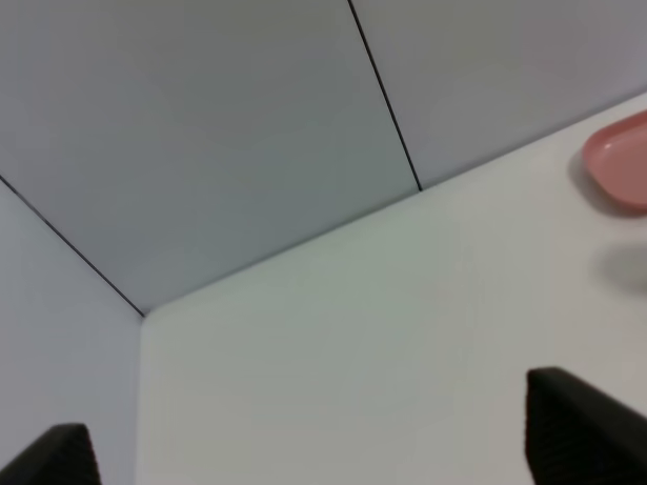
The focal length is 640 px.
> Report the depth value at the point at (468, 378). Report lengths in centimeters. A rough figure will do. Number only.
63
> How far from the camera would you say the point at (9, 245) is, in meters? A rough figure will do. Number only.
0.71
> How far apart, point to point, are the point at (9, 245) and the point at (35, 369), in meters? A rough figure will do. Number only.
0.15
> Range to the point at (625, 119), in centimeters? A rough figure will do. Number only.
79
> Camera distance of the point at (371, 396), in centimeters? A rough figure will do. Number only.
66
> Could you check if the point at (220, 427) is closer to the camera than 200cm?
yes
